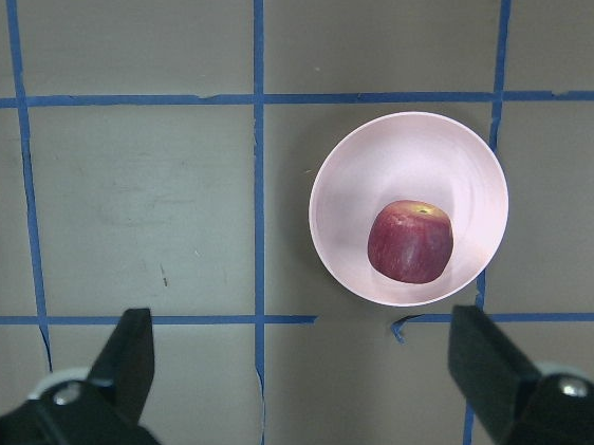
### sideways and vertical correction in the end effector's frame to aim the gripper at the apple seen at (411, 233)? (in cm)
Move the gripper 11.4 centimetres to the right and 4.9 centimetres down.

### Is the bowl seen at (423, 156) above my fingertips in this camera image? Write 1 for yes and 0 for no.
1.

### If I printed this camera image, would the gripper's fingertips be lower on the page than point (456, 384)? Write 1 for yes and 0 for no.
0.

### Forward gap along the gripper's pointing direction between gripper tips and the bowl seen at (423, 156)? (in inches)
Around 13.9 inches forward.

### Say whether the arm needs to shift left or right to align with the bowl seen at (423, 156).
The bowl seen at (423, 156)? right.

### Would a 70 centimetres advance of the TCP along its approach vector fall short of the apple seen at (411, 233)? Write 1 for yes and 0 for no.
0

